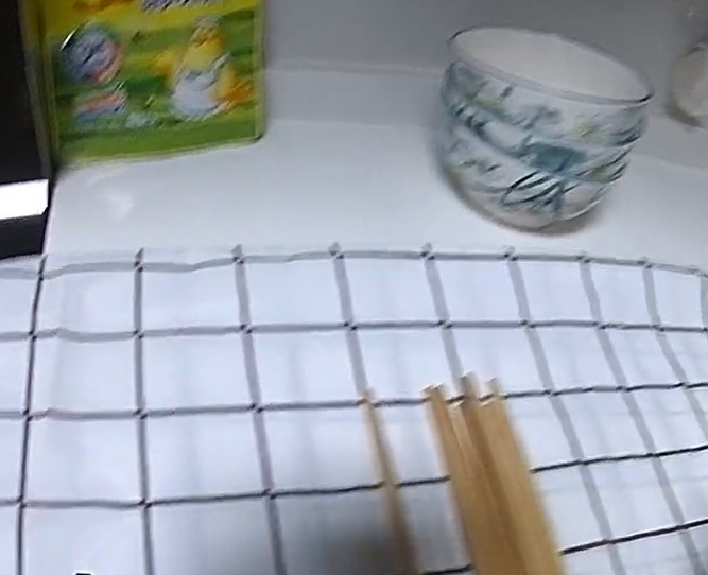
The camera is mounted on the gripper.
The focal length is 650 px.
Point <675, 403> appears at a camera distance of 318 millimetres.
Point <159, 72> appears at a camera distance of 355 millimetres.
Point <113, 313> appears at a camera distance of 274 millimetres.
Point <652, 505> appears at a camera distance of 269 millimetres.
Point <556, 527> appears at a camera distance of 251 millimetres.
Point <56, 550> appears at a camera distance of 198 millimetres.
